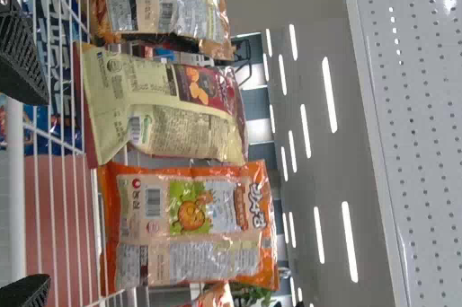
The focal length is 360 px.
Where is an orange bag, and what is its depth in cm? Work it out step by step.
Pixel: (185, 225)
Edge pixels: (106, 228), (274, 224)
Size in pixels = sqrt((274 - 106)**2 + (228 - 224)**2) = 168 px
Actual size ~ 21.1 cm
Depth = focal length * actual size / size in pixels = 360 * 21.1 / 168 = 45.2 cm
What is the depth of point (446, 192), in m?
0.441
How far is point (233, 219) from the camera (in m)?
0.430
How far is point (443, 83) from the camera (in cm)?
45.1
